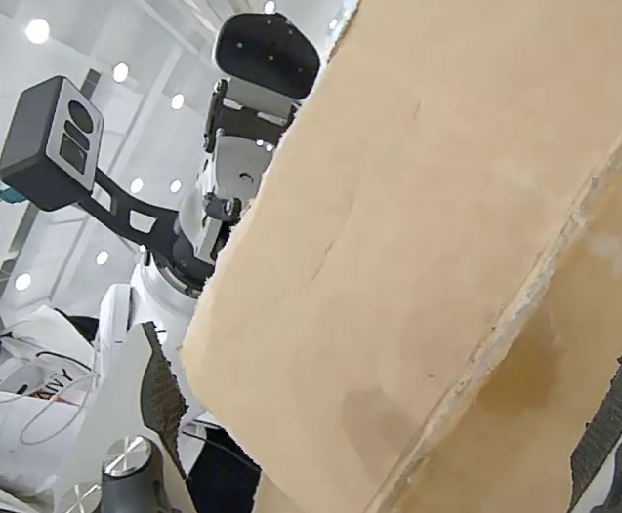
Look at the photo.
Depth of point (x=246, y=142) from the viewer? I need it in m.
0.307
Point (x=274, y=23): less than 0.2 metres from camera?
No.
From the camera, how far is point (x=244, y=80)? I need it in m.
0.293
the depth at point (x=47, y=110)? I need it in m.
0.280
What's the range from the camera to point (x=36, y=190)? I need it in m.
0.267
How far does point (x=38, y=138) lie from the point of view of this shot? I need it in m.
0.267
